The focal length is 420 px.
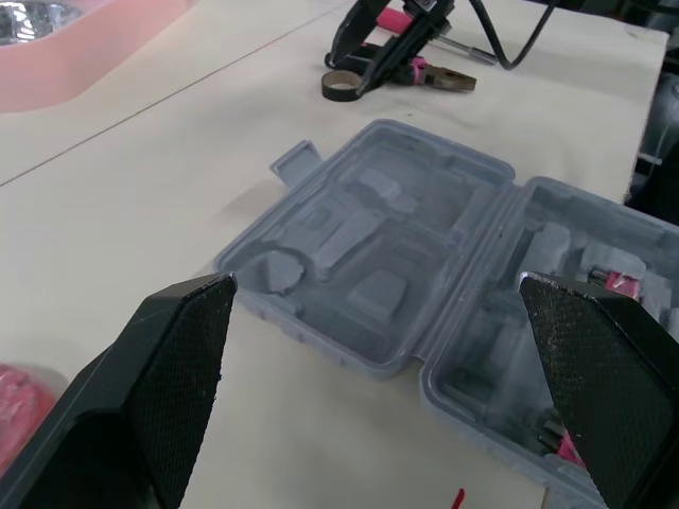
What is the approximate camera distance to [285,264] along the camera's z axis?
249 millimetres

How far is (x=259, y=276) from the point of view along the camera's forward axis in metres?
0.242

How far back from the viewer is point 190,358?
0.074 meters

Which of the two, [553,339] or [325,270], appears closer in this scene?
[553,339]

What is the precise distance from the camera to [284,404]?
201 millimetres

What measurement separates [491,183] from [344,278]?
13.9cm

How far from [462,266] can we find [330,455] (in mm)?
130

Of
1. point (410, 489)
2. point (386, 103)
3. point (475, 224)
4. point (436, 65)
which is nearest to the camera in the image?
point (410, 489)

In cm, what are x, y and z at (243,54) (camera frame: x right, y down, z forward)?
(-10.5, -21.3, 45.0)

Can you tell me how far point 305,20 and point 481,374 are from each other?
0.478 m

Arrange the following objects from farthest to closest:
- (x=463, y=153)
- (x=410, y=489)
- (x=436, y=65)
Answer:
(x=436, y=65) → (x=463, y=153) → (x=410, y=489)

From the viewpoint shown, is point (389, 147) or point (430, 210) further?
point (389, 147)

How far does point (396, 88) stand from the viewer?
0.416 m

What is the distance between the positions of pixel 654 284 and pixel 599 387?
23.4 centimetres

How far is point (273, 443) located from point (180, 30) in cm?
47.9

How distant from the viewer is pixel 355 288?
0.243 meters

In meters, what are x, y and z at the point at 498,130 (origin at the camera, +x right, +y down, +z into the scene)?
(0.142, -0.109, 0.376)

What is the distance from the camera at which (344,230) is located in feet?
0.887

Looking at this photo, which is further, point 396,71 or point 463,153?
point 396,71

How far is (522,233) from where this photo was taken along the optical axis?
27.4 cm

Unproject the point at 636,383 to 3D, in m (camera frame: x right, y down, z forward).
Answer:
(0.045, 0.020, 0.064)

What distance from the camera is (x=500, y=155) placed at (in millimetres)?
351

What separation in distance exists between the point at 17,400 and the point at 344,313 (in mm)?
157
